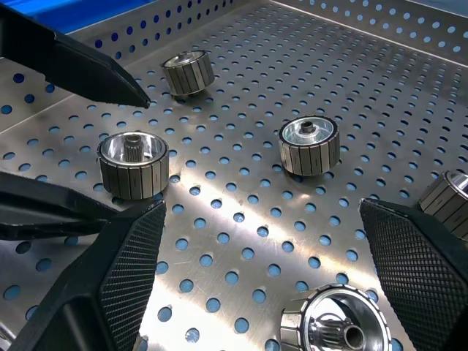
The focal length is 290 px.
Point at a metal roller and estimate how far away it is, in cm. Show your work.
Position in the image: (134, 157)
Edge pixels: (133, 131), (133, 199)
Apparent size = 199 - 131 = 68 px
True size ~ 3.8 cm
Distance = focal length * true size / apparent size = 290 * 3.8 / 68 = 16.2 cm
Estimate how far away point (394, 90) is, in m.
0.275
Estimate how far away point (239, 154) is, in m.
0.204
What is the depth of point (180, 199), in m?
0.175
